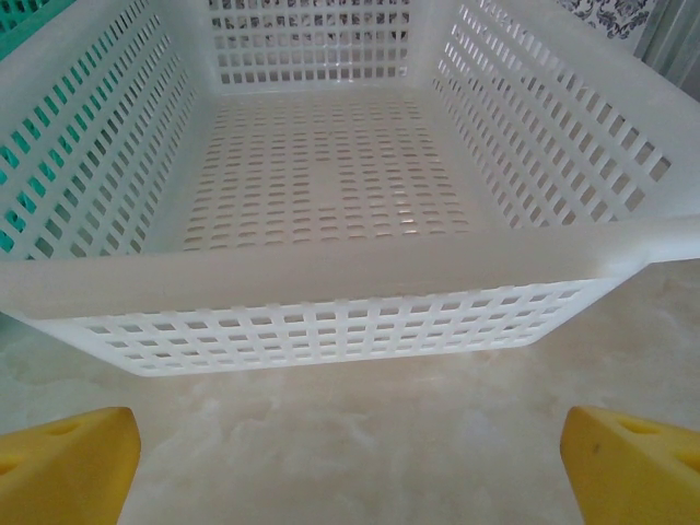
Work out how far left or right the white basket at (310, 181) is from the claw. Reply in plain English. The sideways correction needed to align the end effector with the white basket at (310, 181) is 1.1 inches to the left.
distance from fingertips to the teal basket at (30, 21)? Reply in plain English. The teal basket at (30, 21) is located 10.1 inches from the end effector's fingertips.
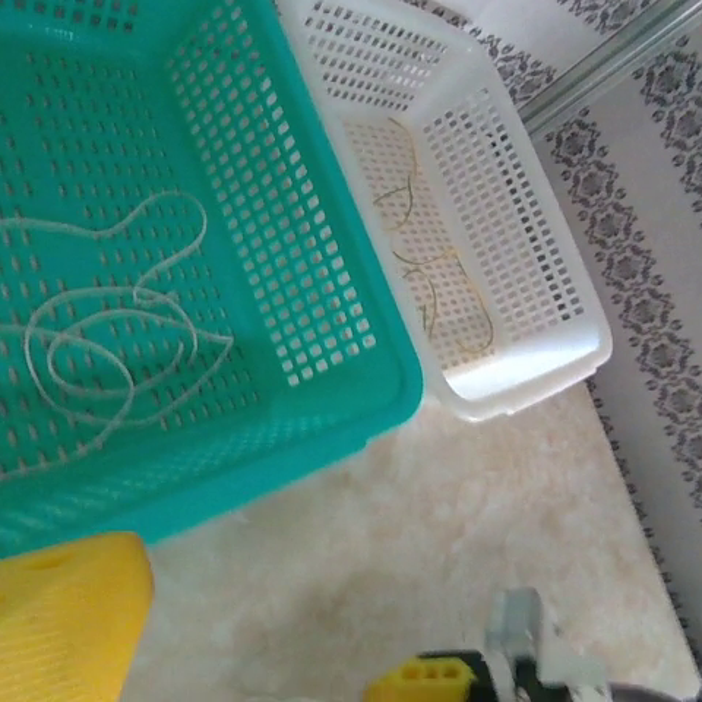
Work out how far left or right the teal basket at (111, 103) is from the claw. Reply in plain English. The sideways correction needed to align the end effector with the teal basket at (111, 103) is 8.5 inches to the left.
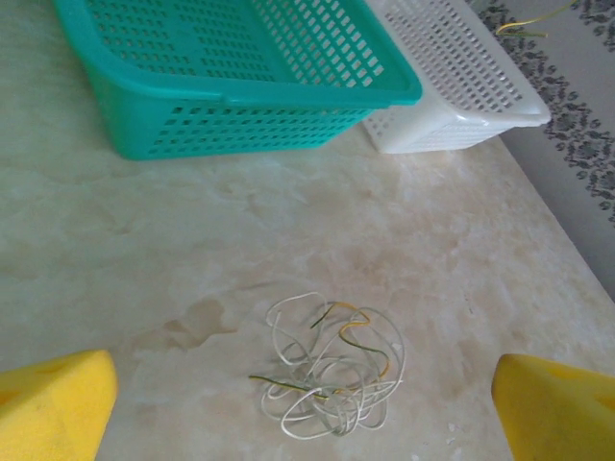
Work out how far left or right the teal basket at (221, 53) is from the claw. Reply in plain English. The sideways correction needed to align the end effector with the teal basket at (221, 53) is 3.3 inches to the left.
